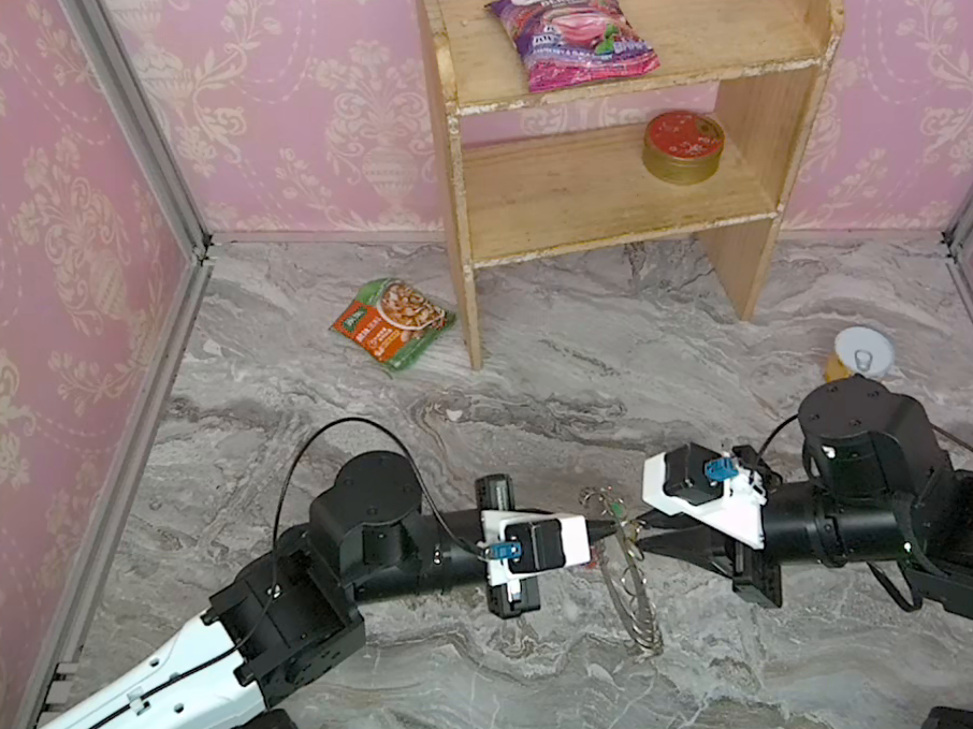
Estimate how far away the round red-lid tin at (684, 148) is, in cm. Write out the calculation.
Opposite edges: (641, 148), (726, 148)
True size ≈ 10.5 cm
Apparent size = 726 - 641 = 85 px
Focal length ≈ 800 px
Depth = focal length * true size / apparent size = 800 * 10.5 / 85 = 98.8 cm
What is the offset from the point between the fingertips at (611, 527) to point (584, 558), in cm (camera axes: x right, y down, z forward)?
-2.7, -0.9, -10.7
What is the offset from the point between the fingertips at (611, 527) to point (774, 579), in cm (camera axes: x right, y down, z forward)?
11.2, 2.2, -5.5
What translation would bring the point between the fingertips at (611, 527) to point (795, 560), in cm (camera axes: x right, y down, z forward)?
11.8, 0.1, -8.1
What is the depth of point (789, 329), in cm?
112.9
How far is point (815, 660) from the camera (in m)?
0.83
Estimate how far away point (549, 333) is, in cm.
111.9
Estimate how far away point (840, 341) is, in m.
1.04
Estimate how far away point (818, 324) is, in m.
1.13
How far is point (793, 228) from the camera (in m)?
1.27
